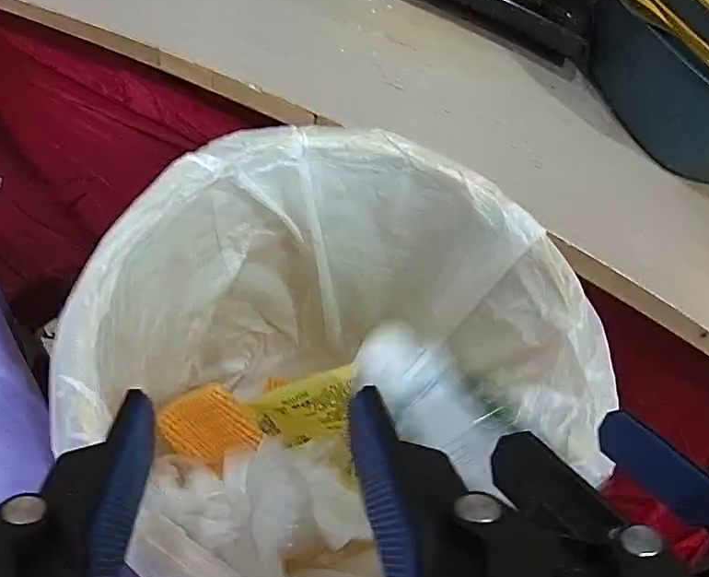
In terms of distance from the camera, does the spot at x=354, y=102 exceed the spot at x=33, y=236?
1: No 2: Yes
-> 1: No
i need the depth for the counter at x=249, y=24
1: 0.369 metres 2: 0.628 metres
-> 1: 0.369 metres
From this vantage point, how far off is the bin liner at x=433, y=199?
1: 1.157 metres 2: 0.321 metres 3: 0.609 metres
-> 2: 0.321 metres
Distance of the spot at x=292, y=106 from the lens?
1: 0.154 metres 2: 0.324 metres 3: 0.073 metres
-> 2: 0.324 metres
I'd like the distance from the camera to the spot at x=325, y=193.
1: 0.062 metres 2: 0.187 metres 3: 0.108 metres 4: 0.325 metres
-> 4: 0.325 metres
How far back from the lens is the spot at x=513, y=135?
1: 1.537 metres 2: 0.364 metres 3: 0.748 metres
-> 2: 0.364 metres
